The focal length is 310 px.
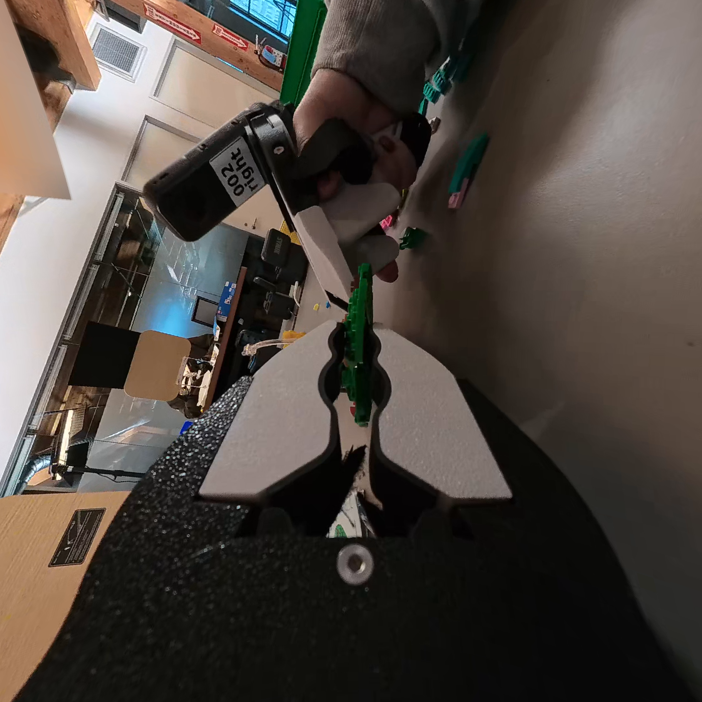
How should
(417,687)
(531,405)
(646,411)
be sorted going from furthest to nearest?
(531,405) → (646,411) → (417,687)

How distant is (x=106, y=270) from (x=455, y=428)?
4514 mm

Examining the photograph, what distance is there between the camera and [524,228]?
0.13m

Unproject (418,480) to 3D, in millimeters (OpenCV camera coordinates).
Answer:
(15, 28, 66)

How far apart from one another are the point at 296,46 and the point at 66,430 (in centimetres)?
173.8

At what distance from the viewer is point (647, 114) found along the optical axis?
97 mm

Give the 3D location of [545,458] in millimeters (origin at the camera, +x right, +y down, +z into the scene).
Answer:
(45, 25, 71)

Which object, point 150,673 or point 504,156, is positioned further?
point 504,156

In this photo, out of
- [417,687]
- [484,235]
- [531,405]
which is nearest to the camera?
[417,687]

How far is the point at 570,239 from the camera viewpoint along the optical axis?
11.2cm

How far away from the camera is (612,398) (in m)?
0.09

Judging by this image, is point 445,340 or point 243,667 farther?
point 445,340

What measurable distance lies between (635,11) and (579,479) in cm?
16.4

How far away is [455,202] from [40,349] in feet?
14.22

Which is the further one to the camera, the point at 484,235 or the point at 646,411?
the point at 484,235

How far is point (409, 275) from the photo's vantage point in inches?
8.60

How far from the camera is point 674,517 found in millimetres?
72

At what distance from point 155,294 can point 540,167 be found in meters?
4.29

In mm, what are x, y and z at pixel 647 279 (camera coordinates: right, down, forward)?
(84, -21, 87)

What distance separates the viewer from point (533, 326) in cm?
11.7

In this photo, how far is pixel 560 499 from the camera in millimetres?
63

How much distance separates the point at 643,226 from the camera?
9.1 cm

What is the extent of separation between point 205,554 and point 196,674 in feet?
0.05
